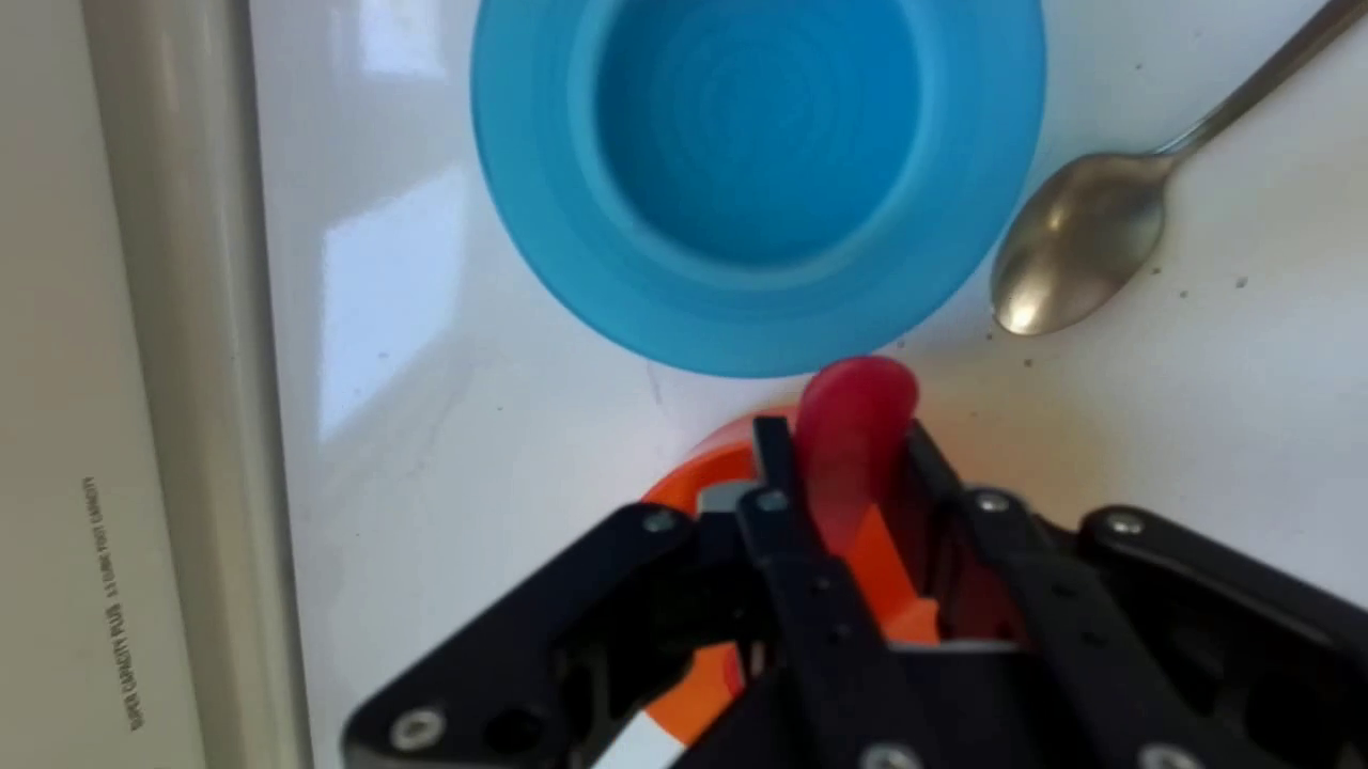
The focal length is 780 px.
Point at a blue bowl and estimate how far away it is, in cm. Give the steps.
Position in the image: (757, 153)
Edge pixels: (490, 188), (1020, 188)
Size in pixels = 1020 - 490 = 530 px
Physical size ≈ 13.3 cm
Distance from the camera = focal length × physical size / size in pixels = 780 × 13.3 / 530 = 19.6 cm
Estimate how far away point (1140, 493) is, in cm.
23.6
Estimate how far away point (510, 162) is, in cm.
19.5
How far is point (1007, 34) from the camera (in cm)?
18.7
